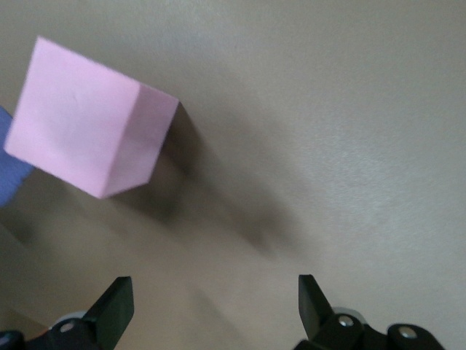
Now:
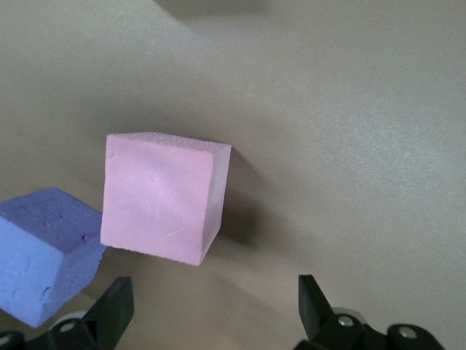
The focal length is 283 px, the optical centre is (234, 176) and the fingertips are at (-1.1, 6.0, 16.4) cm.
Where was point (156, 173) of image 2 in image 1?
[79, 91]
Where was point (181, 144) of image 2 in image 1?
[114, 71]
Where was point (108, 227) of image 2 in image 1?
[17, 135]
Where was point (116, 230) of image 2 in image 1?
[25, 141]
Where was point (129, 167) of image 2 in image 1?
[54, 77]
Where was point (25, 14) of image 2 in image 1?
out of view
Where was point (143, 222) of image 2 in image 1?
[54, 139]
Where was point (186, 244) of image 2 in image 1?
[92, 173]
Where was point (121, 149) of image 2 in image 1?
[50, 56]
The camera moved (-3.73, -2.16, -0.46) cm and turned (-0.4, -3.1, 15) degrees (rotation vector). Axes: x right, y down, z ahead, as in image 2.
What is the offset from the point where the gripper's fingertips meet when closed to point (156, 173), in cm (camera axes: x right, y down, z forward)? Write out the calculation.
Same point in image 1: (79, 91)
Lens distortion: small
With the camera's turn undone = (79, 91) rotated by (0.4, 3.1, -15) degrees = (82, 131)
Shift in x = 82 - 156 = -74 px
Pixels from centre = 82 - 234 = -152 px
Depth = (focal length * move right - pixels from centre * move ahead) / shift = (283 * (-3.73) - (-152) * (-0.46)) / (-74) = (-1055.59 - 69.92) / (-74) = -1125.51 / (-74) = 15.2 cm
Right of the camera = (x - centre x) * depth / focal length = (156 - 234) * 15.2 / 283 = -4.2 cm
Down from the camera = (y - centre y) * depth / focal length = (173 - 176) * 15.2 / 283 = -0.2 cm
Offset = (right, down, depth) - fingertips = (-4.2, -0.2, 15.2) - (-1.1, 6.0, 16.4) = (-3.1, -6.2, -1.2) cm
Would closing now pinch that exact spot? no
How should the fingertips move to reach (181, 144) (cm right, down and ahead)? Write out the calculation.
Same point in image 1: (114, 71)
Lens distortion: small
With the camera's turn undone = (114, 71) rotated by (0.4, 3.1, -15) degrees = (109, 103)
Shift in x = 109 - 181 = -72 px
Pixels from centre = 109 - 234 = -125 px
Depth = (focal length * move right - pixels from centre * move ahead) / shift = (283 * (-3.73) - (-125) * (-0.46)) / (-72) = (-1055.59 - 57.5) / (-72) = -1113.09 / (-72) = 15.5 cm
Right of the camera = (x - centre x) * depth / focal length = (181 - 234) * 15.5 / 283 = -2.9 cm
Down from the camera = (y - centre y) * depth / focal length = (144 - 176) * 15.5 / 283 = -1.8 cm
Offset = (right, down, depth) - fingertips = (-2.9, -1.8, 15.5) - (-1.1, 6.0, 16.4) = (-1.8, -7.8, -0.9) cm
Would closing now pinch that exact spot? no
